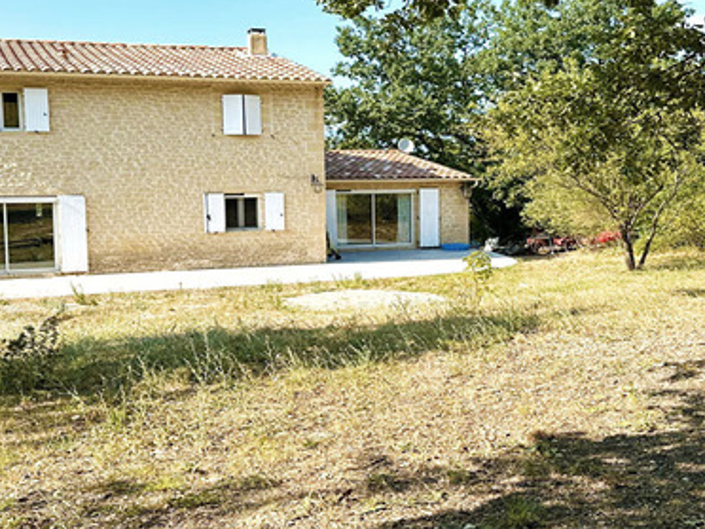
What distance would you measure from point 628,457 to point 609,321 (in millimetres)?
4141

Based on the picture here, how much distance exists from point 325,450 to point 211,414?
1.20 meters

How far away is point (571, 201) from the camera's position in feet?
48.8

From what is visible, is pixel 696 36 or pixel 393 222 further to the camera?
pixel 393 222

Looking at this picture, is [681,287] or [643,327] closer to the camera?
[643,327]

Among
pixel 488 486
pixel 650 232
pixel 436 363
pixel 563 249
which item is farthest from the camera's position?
pixel 563 249

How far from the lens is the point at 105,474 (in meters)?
4.01

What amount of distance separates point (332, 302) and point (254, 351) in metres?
4.03

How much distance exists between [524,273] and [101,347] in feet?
29.8

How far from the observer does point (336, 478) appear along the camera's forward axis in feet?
12.3

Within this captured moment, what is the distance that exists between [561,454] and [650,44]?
479 cm

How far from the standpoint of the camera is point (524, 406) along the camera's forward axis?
4.89 m

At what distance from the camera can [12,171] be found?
1652 cm

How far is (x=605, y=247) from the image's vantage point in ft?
63.0

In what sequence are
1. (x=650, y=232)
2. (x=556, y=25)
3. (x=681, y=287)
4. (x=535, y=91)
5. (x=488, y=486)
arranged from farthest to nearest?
(x=556, y=25) → (x=650, y=232) → (x=681, y=287) → (x=535, y=91) → (x=488, y=486)

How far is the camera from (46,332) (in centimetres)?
783

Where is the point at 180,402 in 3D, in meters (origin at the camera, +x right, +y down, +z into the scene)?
(-1.23, 0.99, 5.42)

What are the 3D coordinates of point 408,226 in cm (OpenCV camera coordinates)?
(174, -118, 2251)

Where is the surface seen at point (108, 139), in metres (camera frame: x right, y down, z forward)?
(-5.60, -2.90, 16.98)

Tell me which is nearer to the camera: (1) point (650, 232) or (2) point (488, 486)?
(2) point (488, 486)

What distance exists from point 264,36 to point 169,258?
676cm

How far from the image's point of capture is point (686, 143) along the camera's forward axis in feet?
27.8

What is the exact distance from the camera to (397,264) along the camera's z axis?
699 inches
